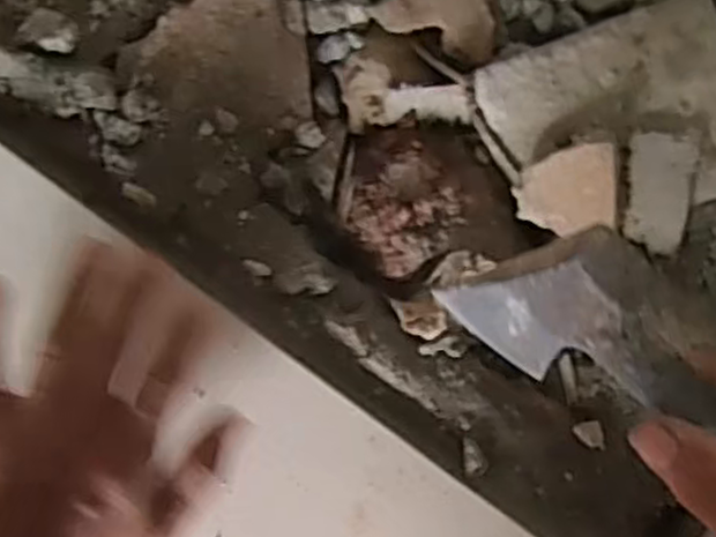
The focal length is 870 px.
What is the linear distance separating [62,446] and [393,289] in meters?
0.17

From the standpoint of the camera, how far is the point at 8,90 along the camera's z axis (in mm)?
403

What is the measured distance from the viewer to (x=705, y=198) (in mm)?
421

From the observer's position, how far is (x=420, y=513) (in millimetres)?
405

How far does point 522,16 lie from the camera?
1.417 feet

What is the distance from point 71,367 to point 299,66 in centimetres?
18.0

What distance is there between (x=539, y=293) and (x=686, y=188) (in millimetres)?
161

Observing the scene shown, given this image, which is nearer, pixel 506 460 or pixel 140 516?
pixel 140 516

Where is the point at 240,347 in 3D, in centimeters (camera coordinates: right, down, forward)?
(-5.4, 3.6, 39.9)

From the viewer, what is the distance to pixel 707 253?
0.43 m

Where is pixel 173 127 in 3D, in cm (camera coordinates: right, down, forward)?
(-8.8, -6.7, 41.0)

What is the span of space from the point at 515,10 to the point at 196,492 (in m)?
0.27

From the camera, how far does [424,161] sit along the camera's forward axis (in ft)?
1.37

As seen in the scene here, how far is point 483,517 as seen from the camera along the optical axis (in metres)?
0.40

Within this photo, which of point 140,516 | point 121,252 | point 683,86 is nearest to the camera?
point 140,516

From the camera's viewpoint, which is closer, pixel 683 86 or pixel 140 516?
pixel 140 516

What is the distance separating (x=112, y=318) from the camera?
14.01 inches

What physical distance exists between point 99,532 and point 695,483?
21.2cm

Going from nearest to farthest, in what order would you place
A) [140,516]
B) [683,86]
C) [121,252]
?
1. [140,516]
2. [121,252]
3. [683,86]

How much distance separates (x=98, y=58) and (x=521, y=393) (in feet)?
0.85

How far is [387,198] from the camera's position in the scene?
41.6 centimetres

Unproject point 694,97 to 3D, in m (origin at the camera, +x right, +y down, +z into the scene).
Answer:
(0.159, -0.081, 0.410)

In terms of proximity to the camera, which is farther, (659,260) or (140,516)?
(659,260)
